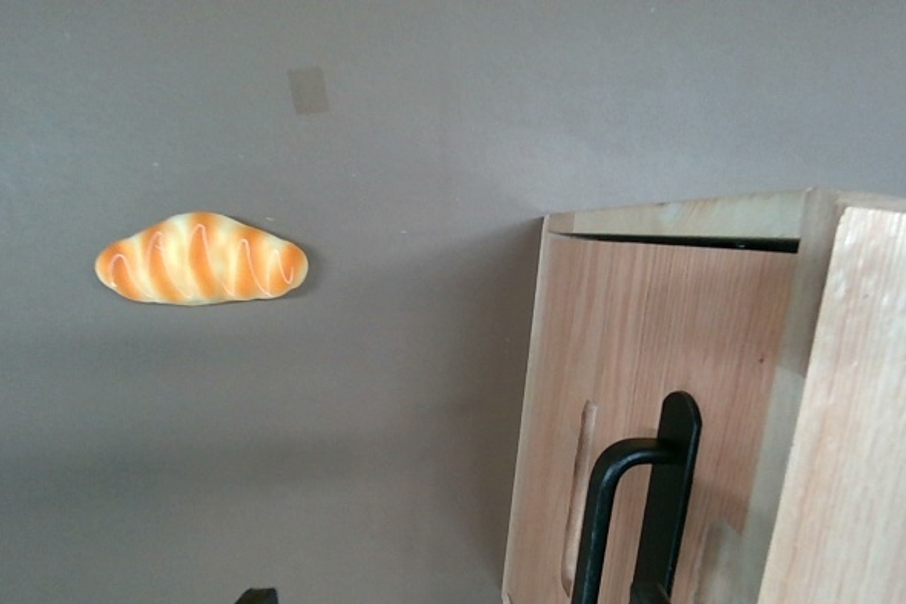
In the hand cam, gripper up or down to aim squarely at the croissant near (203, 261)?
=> up
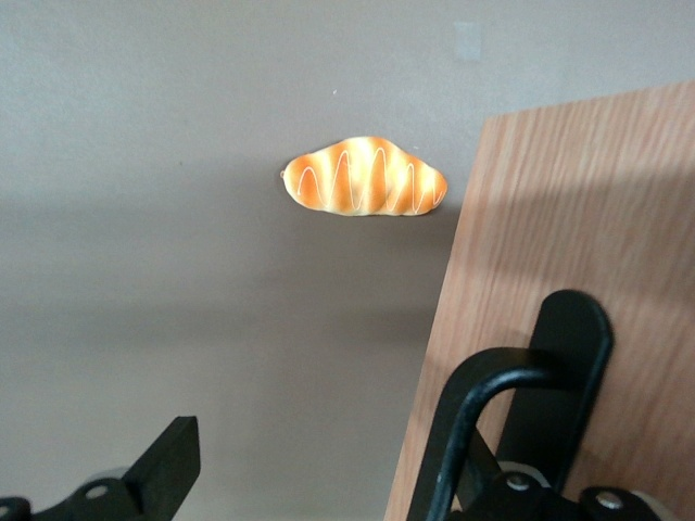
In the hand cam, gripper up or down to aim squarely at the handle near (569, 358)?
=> up
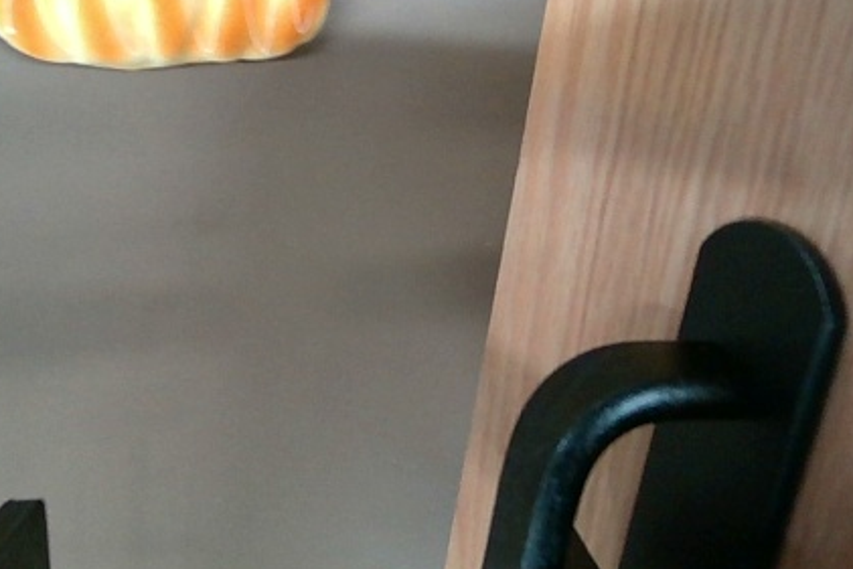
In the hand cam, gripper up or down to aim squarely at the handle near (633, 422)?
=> up
